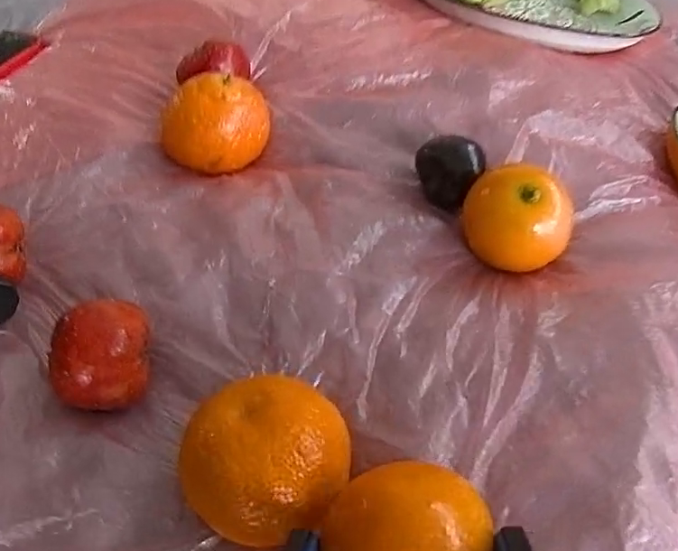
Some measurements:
**Question:** Of the point at column 22, row 107 and the point at column 298, row 494, which one is farther from the camera?
a. the point at column 298, row 494 b. the point at column 22, row 107
**Answer:** b

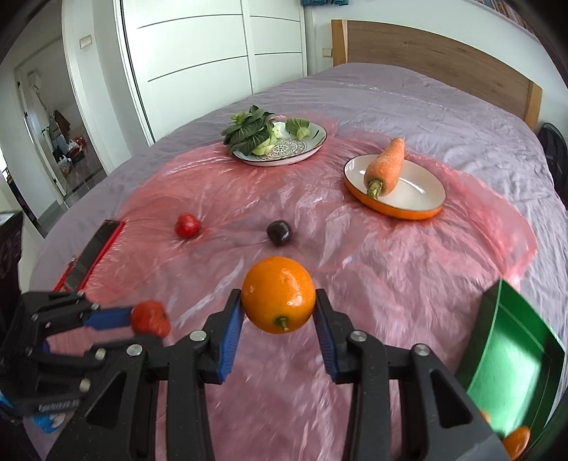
**Question:** Of the point at column 148, row 270 and the point at column 261, row 162, which one is farther from the camera?
a. the point at column 148, row 270 b. the point at column 261, row 162
**Answer:** b

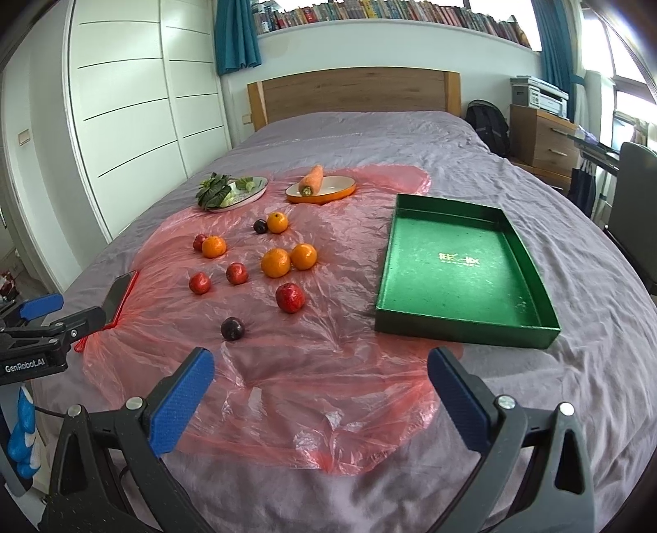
**Question:** Of the point at column 287, row 181 and the point at column 320, row 417, which one is farther from the camera?
a. the point at column 320, row 417 b. the point at column 287, row 181
**Answer:** b

